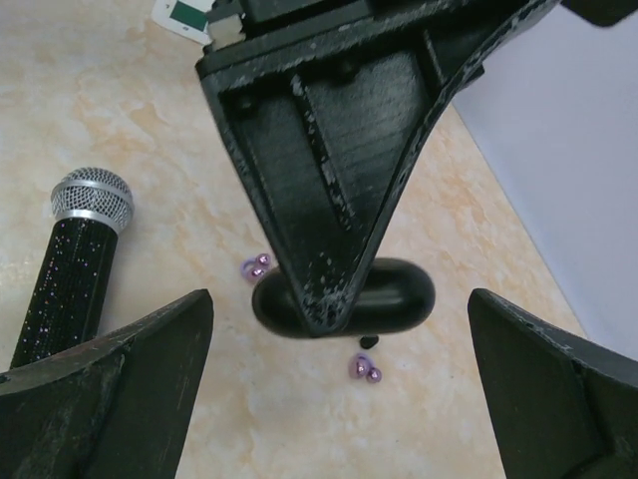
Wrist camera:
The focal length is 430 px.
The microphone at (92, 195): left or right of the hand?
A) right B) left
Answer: B) left
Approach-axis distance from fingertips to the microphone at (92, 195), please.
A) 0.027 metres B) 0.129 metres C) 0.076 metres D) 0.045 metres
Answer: B) 0.129 metres
